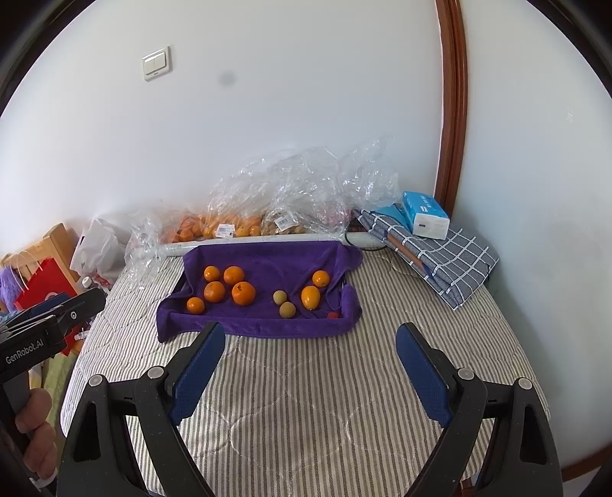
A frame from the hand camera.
The horizontal direction the blue tissue box at (x=425, y=220) must move in the image to reach the purple towel at (x=268, y=256) is left.
The photo shows the largest, relative to the blue tissue box at (x=425, y=220), on the left.
Sliding the blue tissue box at (x=425, y=220) over to the tiny red fruit at (x=334, y=315) would move it in the image in this vertical direction: down.
Seen from the camera, the offset of the largest at (x=243, y=293) from the tiny red fruit at (x=334, y=315) is 6.0 in to the left, 1.1 in up and 1.3 in forward.
